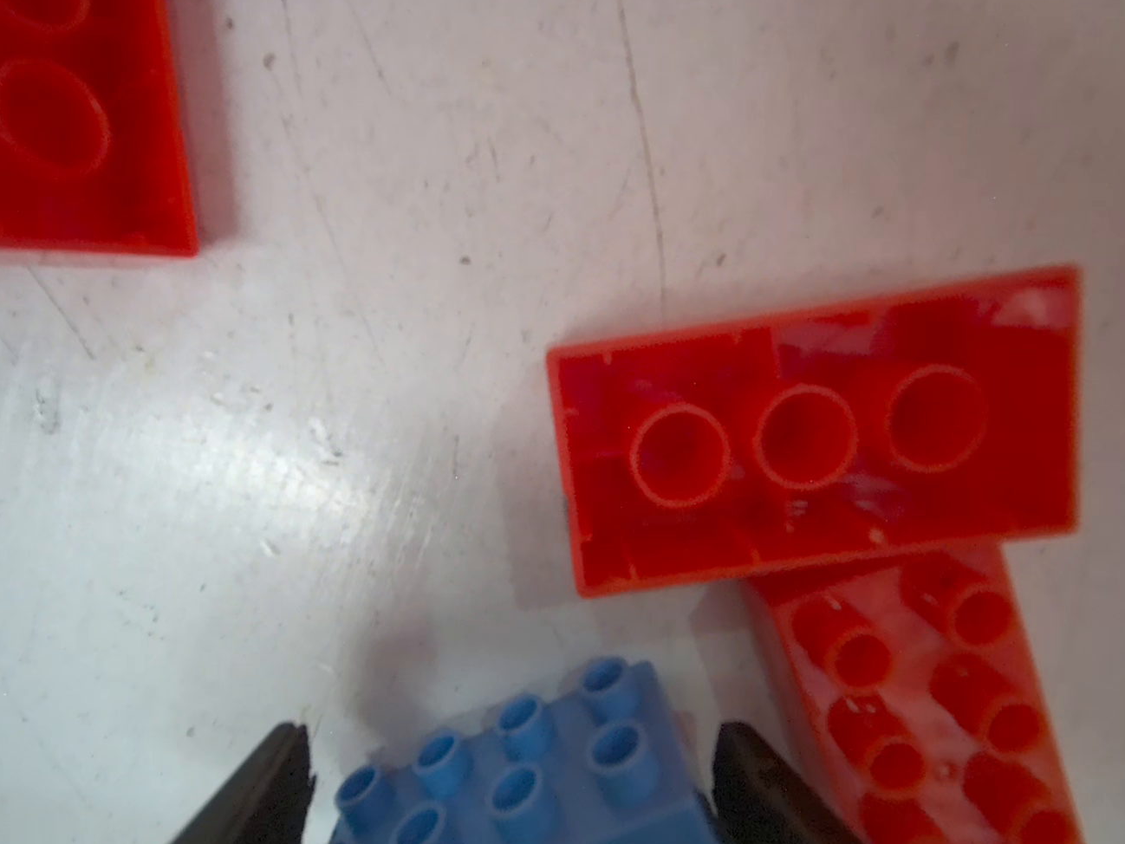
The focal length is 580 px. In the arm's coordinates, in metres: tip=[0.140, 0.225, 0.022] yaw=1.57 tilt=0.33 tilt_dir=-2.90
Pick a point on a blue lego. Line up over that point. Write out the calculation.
Blue lego: at (540, 834)
Where the gripper would land: (500, 755)
Gap right in the image ≈ 0.007 m
Gap up in the image ≈ -0.004 m
Image right, in the arm's axes = (cos(yaw), sin(yaw)) = (cos(1.57), sin(1.57)) = (0.001, 1.000)
Image up, in the arm's axes = (-sin(yaw), cos(yaw)) = (-1.000, 0.001)
Move = gap right × image right + gap up × image up = 0.007 × (0.001, 1.000) + (-0.004) × (-1.000, 0.001) = (0.004, 0.007) m
Goal = tip + move = (0.140, 0.225) + (0.004, 0.007) = (0.144, 0.232) m
Distance to move = √(0.004² + 0.007²) = 0.008 m
Lined up before the move (within 0.02 m)? 0.008 < 0.02, so yes
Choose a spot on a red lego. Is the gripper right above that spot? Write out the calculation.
Red lego: at (858, 431)
Where the gripper would land: (500, 755)
Gap right in the image ≈ 0.048 m
Gap up in the image ≈ 0.051 m
Image right, in the arm's axes = (cos(yaw), sin(yaw)) = (cos(1.57), sin(1.57)) = (0.001, 1.000)
Image up, in the arm's axes = (-sin(yaw), cos(yaw)) = (-1.000, 0.001)
Move = gap right × image right + gap up × image up = 0.048 × (0.001, 1.000) + 0.051 × (-1.000, 0.001) = (-0.051, 0.048) m
Goal = tip + move = (0.140, 0.225) + (-0.051, 0.048) = (0.089, 0.273) m
Distance to move = √((-0.051)² + 0.048²) = 0.070 m
Lined up (within 0.02 m)? 0.070 ≥ 0.02, so no
